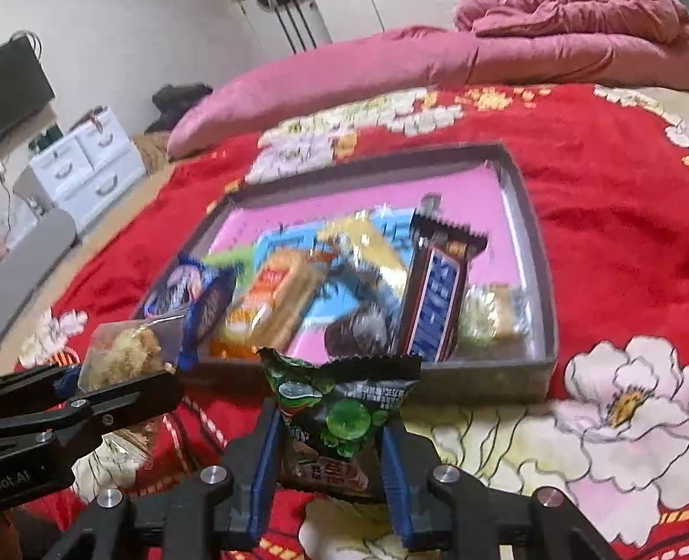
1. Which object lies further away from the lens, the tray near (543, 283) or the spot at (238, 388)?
spot at (238, 388)
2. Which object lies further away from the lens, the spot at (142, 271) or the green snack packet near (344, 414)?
spot at (142, 271)
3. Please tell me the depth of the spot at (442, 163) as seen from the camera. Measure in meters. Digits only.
0.310
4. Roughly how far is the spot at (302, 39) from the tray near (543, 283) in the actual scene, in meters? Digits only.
3.505
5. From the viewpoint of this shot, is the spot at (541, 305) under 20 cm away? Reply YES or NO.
YES
